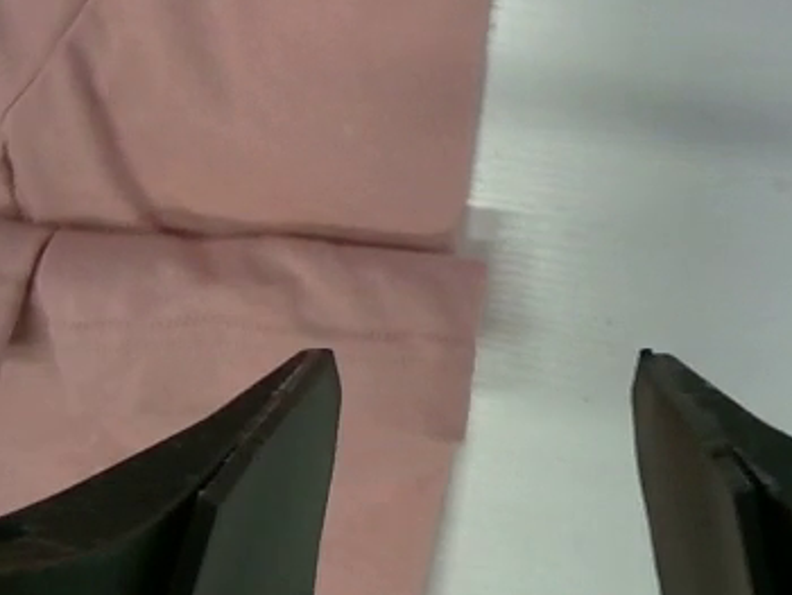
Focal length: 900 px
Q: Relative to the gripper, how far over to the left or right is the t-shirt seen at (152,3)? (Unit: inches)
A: left: 3.4
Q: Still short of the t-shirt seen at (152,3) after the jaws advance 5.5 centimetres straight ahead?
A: Yes.
